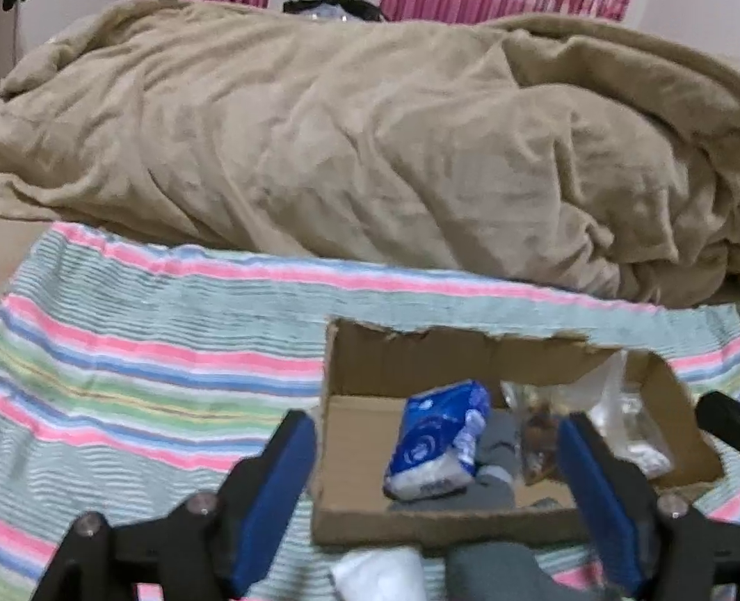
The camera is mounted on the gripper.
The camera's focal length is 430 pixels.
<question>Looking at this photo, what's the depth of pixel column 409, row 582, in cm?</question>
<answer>17.5 cm</answer>
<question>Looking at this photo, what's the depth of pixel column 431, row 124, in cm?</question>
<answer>38.2 cm</answer>
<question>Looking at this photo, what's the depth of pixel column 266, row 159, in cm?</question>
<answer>39.5 cm</answer>
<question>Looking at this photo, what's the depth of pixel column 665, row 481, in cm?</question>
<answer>24.0 cm</answer>
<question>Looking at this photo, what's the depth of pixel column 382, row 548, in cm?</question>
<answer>19.1 cm</answer>
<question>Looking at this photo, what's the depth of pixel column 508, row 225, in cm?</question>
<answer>37.8 cm</answer>
